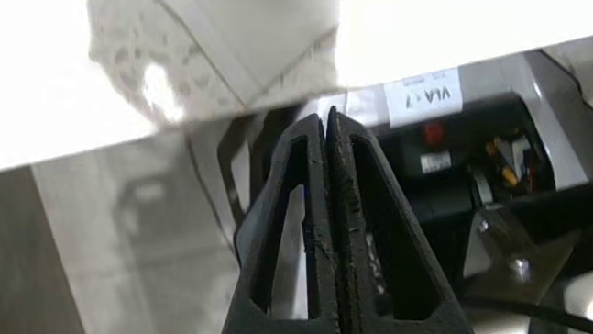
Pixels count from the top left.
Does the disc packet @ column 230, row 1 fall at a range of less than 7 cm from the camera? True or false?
false

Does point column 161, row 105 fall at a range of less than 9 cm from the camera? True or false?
false

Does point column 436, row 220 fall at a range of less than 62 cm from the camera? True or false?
false

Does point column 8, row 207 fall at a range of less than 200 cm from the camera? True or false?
true

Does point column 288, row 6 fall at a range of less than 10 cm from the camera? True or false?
false

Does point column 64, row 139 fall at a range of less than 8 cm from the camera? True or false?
false

